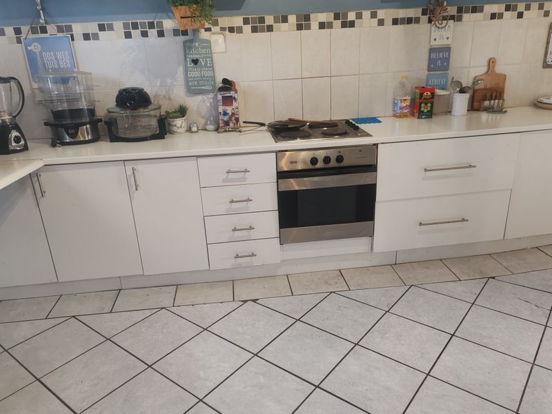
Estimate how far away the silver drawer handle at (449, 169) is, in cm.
261.6
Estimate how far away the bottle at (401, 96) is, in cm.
298.8
